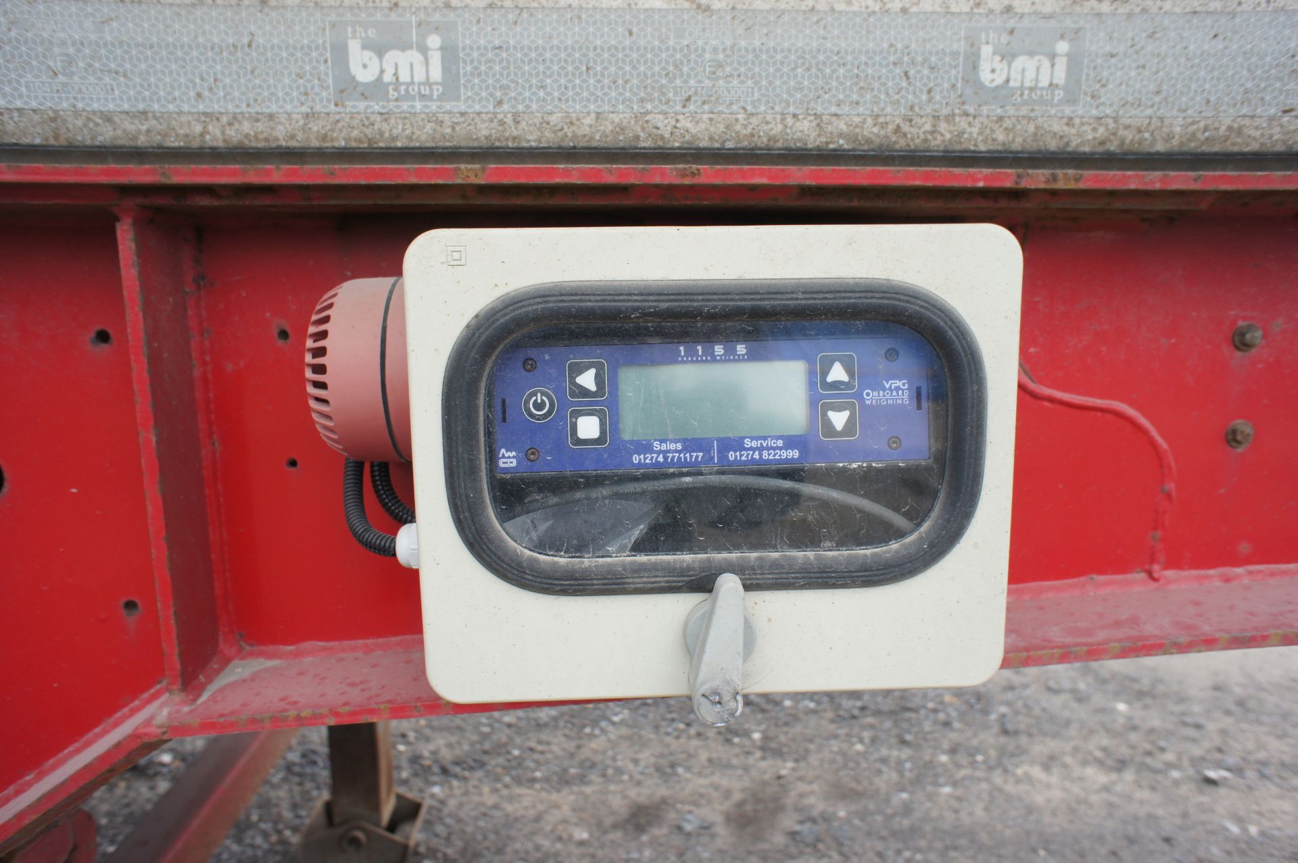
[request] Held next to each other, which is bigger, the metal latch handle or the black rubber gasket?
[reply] The black rubber gasket.
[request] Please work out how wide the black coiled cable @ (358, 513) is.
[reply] 0.9 cm.
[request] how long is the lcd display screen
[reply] 7.8 cm.
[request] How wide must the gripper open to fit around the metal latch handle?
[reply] 2.6 cm.
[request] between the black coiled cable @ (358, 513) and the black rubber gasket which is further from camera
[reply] The black coiled cable.
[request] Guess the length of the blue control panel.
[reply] 18.6 cm.
